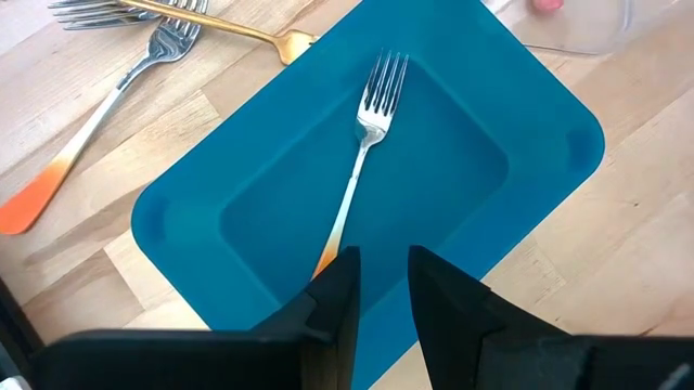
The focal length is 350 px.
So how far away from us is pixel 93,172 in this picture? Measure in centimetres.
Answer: 21.7 cm
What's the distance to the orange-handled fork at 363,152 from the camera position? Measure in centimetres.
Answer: 21.5 cm
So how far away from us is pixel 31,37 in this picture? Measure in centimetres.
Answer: 22.3 cm
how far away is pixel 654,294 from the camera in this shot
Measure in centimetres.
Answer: 21.6 cm
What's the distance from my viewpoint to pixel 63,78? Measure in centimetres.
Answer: 22.1 cm
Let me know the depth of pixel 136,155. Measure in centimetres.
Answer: 21.8 cm
